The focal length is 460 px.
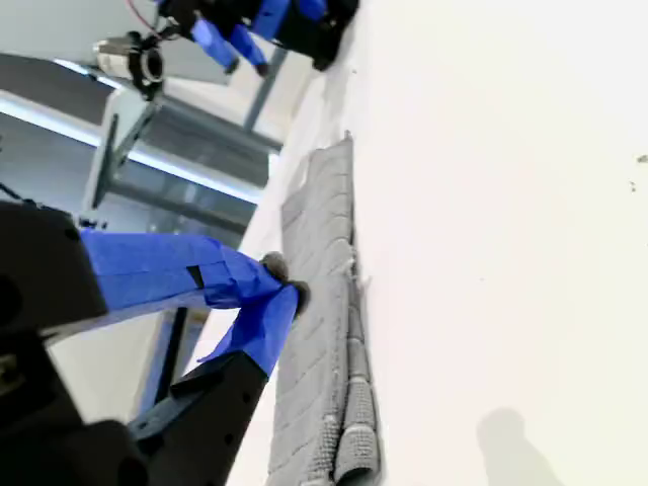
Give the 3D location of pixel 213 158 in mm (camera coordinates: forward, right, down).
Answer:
(2798, -699, -513)

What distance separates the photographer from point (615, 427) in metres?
0.121

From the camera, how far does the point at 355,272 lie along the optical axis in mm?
307

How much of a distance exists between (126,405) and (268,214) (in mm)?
1435

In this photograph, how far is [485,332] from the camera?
177mm

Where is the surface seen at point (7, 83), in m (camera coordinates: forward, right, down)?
(2.242, -1.572, -0.781)

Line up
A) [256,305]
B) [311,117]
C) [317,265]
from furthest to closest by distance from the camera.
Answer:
1. [311,117]
2. [317,265]
3. [256,305]

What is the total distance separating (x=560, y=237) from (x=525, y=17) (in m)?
0.132

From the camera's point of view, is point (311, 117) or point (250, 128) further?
point (250, 128)

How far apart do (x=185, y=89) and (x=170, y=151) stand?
1.271 ft

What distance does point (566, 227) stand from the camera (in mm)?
159

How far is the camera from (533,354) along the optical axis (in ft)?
0.503

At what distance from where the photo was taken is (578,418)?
0.131 m

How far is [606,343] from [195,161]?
9.299ft

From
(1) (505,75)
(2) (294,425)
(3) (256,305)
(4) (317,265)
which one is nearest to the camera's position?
(3) (256,305)

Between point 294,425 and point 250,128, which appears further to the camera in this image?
point 250,128

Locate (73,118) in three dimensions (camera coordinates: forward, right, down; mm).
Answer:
(2376, -1314, -638)

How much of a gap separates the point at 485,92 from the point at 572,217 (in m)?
0.107

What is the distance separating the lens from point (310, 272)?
36.5 centimetres

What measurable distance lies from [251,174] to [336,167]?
8.531ft

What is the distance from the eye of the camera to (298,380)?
30.9 cm

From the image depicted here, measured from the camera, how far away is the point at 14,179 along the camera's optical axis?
2205 millimetres
